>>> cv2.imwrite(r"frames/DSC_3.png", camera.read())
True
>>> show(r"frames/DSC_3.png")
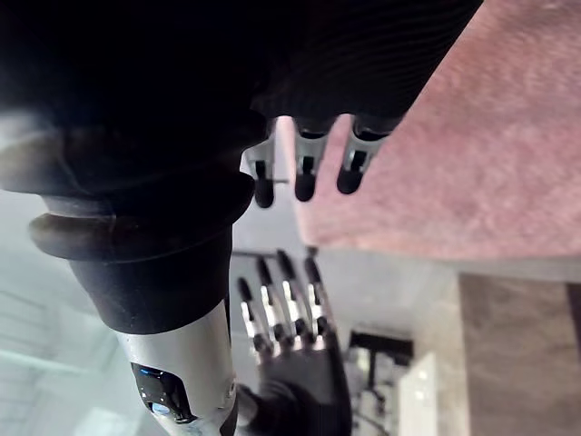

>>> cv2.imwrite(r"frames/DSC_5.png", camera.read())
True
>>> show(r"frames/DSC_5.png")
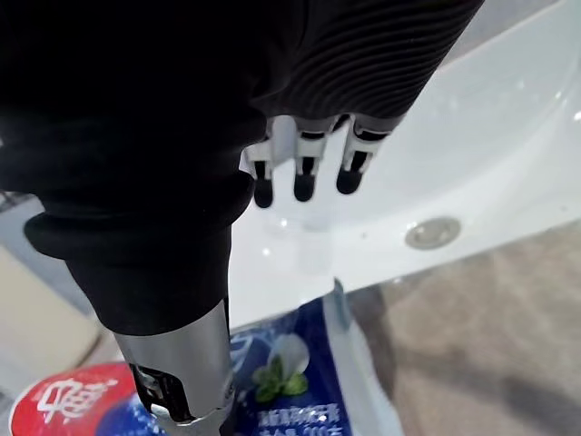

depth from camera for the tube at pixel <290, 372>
13 centimetres
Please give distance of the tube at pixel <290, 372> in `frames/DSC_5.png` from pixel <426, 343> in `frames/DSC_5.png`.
10 centimetres
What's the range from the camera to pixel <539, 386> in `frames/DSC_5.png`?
13 centimetres
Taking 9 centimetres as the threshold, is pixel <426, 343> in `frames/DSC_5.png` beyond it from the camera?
yes
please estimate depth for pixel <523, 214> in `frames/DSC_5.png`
22 centimetres
